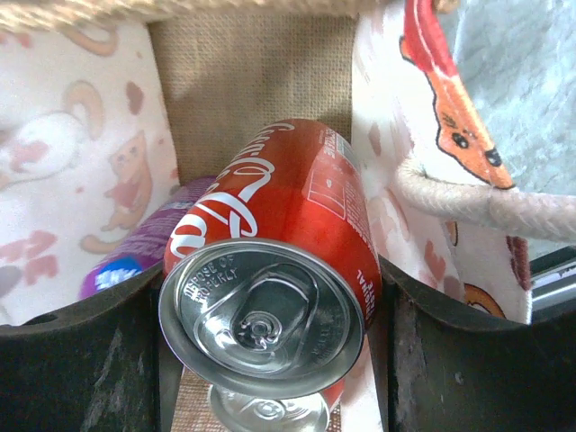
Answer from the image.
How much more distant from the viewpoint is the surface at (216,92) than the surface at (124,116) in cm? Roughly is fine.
4 centimetres

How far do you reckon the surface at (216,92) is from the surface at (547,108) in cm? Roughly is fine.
19 centimetres

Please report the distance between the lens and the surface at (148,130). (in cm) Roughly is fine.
20 centimetres

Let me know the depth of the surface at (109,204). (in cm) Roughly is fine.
19 centimetres

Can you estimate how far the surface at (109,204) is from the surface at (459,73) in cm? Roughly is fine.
20 centimetres

